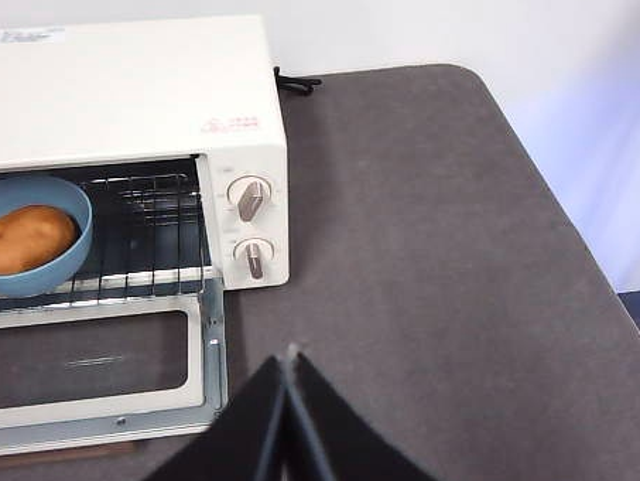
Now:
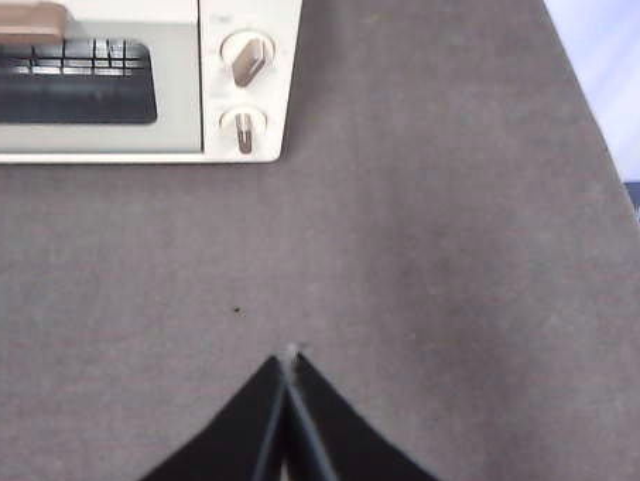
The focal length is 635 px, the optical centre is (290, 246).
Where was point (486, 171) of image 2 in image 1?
[477, 277]
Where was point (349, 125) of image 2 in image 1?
[350, 248]
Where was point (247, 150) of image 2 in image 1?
[259, 275]
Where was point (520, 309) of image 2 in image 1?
[522, 396]
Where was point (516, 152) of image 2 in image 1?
[502, 258]
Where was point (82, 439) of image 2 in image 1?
out of view
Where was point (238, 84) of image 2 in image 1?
[243, 219]
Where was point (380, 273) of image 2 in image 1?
[388, 374]
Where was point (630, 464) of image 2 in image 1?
out of view
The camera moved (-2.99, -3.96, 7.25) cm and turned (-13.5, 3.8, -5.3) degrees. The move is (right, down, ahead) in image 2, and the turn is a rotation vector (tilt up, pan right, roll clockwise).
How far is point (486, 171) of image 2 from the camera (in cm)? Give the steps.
Match in image 1: (477, 277)
Lens distortion: small
With the camera's turn undone = (477, 277) rotated by (13.5, -3.8, 5.3) degrees = (437, 142)
Shift in x = 437 − 486 = -49 px
Pixels from centre = 437 − 290 = 147 px
Depth = (focal length × move right − pixels from centre × move ahead) / shift = (635 × (-2.99) − 147 × 7.25) / (-49) = (-1898.65 − 1065.75) / (-49) = -2964.4 / (-49) = 60.5 cm
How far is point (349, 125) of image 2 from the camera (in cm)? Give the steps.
Match in image 1: (350, 248)
Lens distortion: small
With the camera's turn undone = (350, 248) rotated by (13.5, -3.8, 5.3) degrees = (315, 100)
Shift in x = 315 − 349 = -34 px
Pixels from centre = 315 − 290 = 25 px
Depth = (focal length × move right − pixels from centre × move ahead) / shift = (635 × (-2.99) − 25 × 7.25) / (-34) = (-1898.65 − 181.25) / (-34) = -2079.9 / (-34) = 61.2 cm
